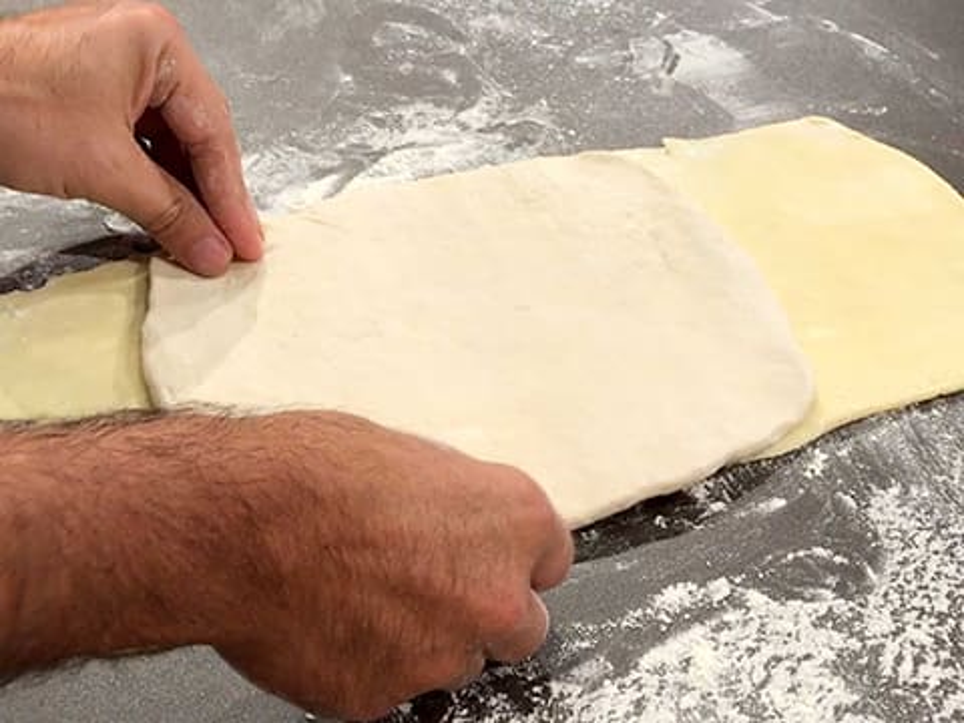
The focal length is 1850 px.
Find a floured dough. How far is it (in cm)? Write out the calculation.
Pixel: (501, 330)
Edges: (151, 300), (802, 360)
Size in pixels = sqrt((802 - 151)^2 + (360 - 300)^2) = 654 px
Real size ≈ 26.0 cm
Depth = focal length * real size / size in pixels = 1850 * 26.0 / 654 = 73.5 cm
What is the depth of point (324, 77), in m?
0.90
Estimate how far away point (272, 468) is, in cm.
59.3
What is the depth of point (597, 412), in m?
0.71
